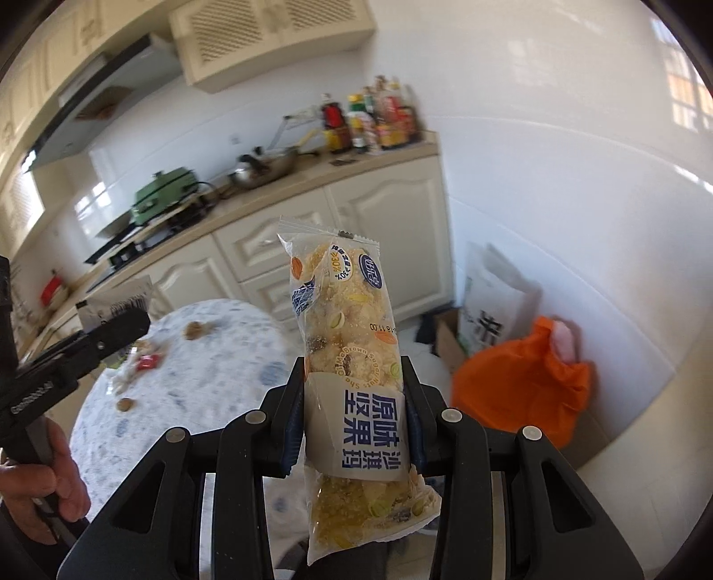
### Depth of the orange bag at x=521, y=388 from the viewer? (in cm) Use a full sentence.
Along the camera's viewing axis, the orange bag at x=521, y=388 is 53.0 cm out.

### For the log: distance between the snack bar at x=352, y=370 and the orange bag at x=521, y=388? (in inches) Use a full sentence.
The estimated distance from the orange bag at x=521, y=388 to the snack bar at x=352, y=370 is 24.5 in.

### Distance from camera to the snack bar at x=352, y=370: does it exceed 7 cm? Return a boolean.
True

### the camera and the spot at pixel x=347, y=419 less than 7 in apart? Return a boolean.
True

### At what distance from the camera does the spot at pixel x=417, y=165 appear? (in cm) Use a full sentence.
The depth of the spot at pixel x=417, y=165 is 84.3 cm.

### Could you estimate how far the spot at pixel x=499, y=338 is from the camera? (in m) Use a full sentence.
The spot at pixel x=499, y=338 has a depth from the camera of 0.681 m.

